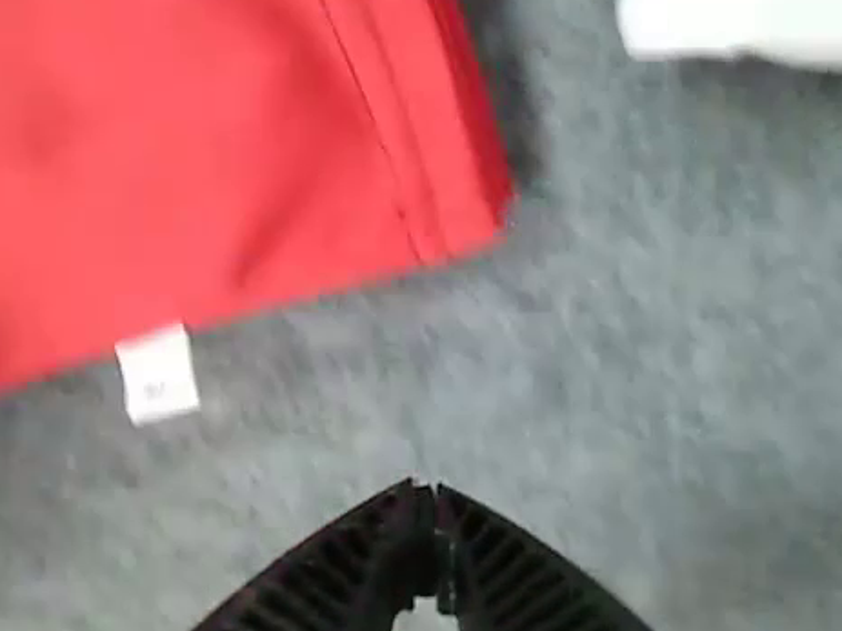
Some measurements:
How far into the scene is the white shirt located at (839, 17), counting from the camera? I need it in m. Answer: Around 0.125m
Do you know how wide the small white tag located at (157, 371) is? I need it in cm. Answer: Around 1.8cm
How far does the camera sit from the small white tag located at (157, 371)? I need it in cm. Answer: Around 19.2cm
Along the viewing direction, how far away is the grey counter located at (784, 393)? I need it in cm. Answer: Around 18.3cm
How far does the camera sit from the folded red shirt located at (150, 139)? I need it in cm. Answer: Around 16.8cm
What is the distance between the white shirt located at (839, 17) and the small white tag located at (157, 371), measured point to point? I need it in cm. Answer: Around 15.5cm
